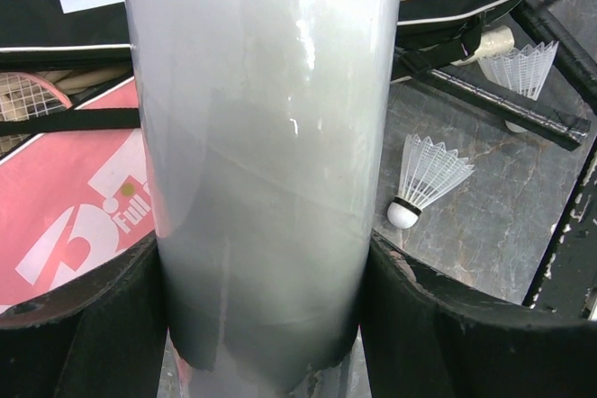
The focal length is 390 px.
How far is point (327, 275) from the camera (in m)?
0.096
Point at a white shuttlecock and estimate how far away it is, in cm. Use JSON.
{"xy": [434, 170], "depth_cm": 33.2}
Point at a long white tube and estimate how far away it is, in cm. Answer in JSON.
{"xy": [262, 41], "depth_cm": 6.9}
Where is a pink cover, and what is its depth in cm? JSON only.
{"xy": [49, 213], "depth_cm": 32.2}
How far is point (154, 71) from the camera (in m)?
0.078
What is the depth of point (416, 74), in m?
0.340
